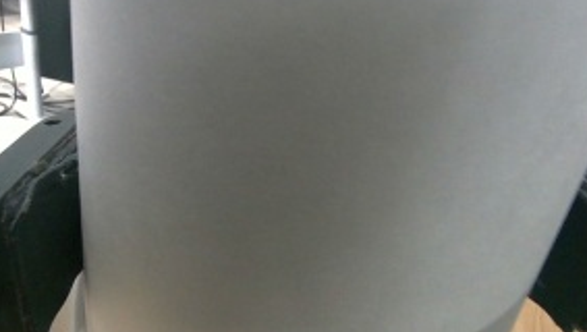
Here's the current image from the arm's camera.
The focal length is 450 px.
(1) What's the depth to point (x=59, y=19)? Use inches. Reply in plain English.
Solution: From where the picture was taken, point (x=59, y=19) is about 69.9 inches away.
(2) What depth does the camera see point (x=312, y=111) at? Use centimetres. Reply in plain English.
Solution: Relative to the camera, point (x=312, y=111) sits at a depth of 4.9 centimetres.
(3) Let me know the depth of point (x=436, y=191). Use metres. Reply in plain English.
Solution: Seen from the camera, point (x=436, y=191) lies at a depth of 0.054 metres.
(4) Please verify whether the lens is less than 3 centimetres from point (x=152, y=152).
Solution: no
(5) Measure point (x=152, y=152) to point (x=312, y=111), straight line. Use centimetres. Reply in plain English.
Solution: A string stretched from point (x=152, y=152) to point (x=312, y=111) would measure 2.0 centimetres.
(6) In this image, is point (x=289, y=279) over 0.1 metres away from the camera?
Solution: no
